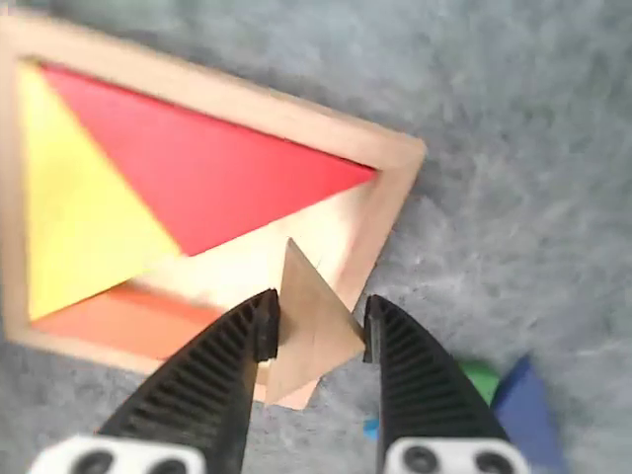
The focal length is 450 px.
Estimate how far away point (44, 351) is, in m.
0.190
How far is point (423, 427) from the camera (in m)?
0.082
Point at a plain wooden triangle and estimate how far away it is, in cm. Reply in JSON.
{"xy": [307, 332], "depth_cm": 12.1}
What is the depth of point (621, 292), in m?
0.162
